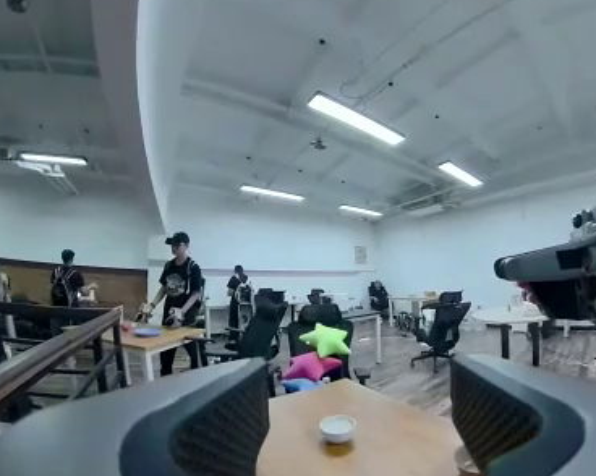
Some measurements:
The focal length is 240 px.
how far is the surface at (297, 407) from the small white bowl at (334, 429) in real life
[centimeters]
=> 24 cm
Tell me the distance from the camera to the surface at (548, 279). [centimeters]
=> 15 cm
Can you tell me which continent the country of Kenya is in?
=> Kenya is in Africa.
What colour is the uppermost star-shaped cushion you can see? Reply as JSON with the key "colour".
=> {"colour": "green"}
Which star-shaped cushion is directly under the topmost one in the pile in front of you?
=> The pink one
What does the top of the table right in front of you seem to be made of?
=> Wood or wood laminate
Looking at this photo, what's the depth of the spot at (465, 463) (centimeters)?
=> 34 cm
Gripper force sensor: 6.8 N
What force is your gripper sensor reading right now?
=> My gripper force sensor is reading 6.8 N.
